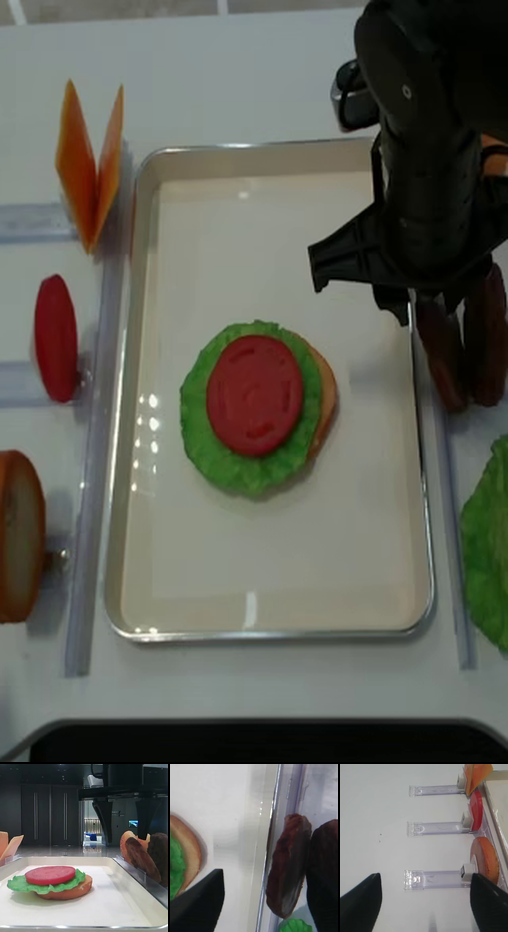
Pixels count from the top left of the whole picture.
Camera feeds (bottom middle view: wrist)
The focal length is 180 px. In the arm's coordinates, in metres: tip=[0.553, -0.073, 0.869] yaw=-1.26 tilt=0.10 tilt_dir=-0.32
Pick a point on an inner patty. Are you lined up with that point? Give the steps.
Inner patty: at (289, 885)
Spot straight below the gripper: (265, 878)
Offset right in the image ≈ 0.017 m
Offset up in the image ≈ -0.006 m
Image right, in the arm's axes = (cos(yaw), sin(yaw)) = (cos(-1.26), sin(-1.26)) = (0.306, -0.952)
Image up, in the arm's axes = (-sin(yaw), cos(yaw)) = (0.952, 0.306)
Move = offset right · image right + offset up · image up = 0.017 · (0.306, -0.952) + (-0.006) · (0.952, 0.306) = (-0.001, -0.018) m
Goal = tip + move = (0.553, -0.073) + (-0.001, -0.018) = (0.552, -0.091) m
Distance to move = √((-0.001)² + (-0.018)²) = 0.018 m
Lined up (within 0.02 m)? 0.018 < 0.02, so yes
